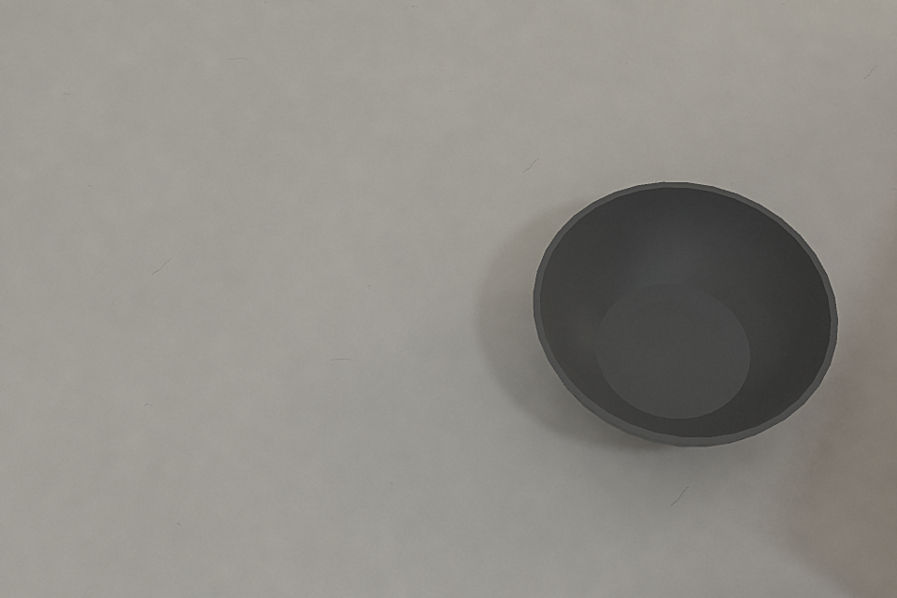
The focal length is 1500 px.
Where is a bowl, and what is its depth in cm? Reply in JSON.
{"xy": [685, 314], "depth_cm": 67.9}
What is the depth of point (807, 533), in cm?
62.9
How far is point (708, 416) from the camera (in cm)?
65.0
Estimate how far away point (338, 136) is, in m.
0.734
